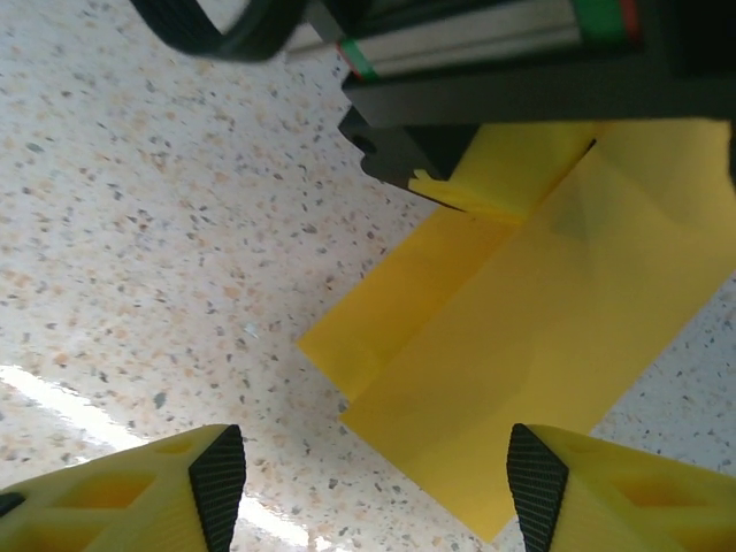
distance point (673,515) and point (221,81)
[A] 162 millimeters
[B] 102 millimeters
A
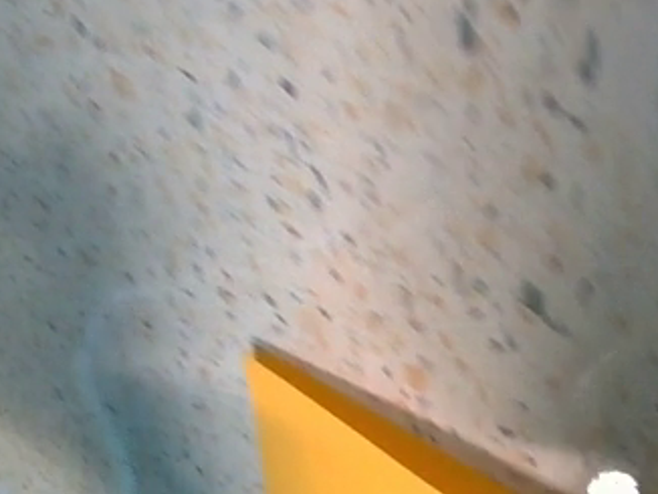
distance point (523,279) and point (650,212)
19 millimeters
